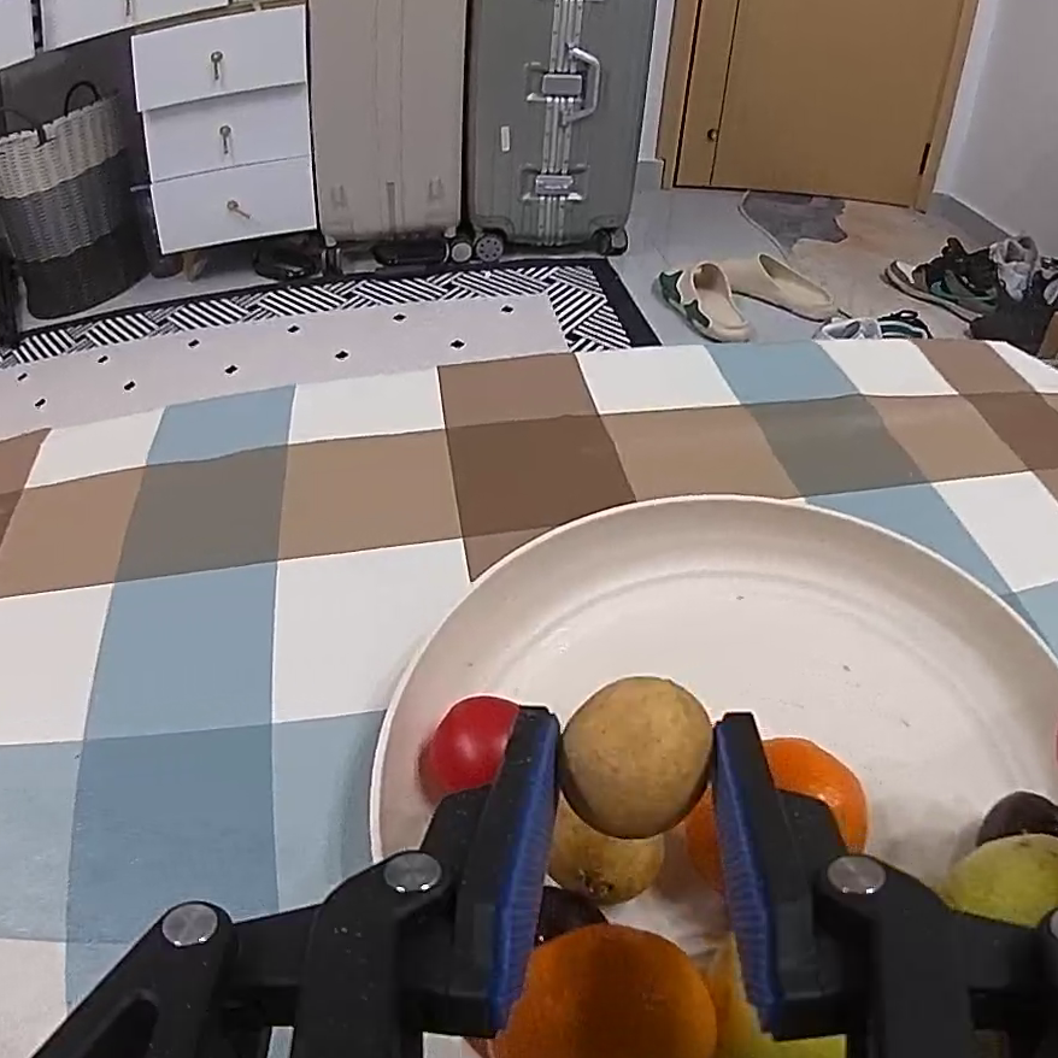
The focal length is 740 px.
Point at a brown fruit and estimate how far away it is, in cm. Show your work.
Position in the image: (638, 745)
Endpoints: (636, 677), (636, 839)
Apparent size = 839 - 677 = 162 px
Real size ~ 2.6 cm
Depth = focal length * real size / apparent size = 740 * 2.6 / 162 = 11.9 cm
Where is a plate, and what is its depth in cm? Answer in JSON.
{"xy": [858, 641], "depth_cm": 25.7}
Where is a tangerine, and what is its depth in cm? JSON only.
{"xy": [604, 1044], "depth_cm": 11.4}
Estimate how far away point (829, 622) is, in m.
0.261
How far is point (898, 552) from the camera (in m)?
0.260
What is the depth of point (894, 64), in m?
2.471
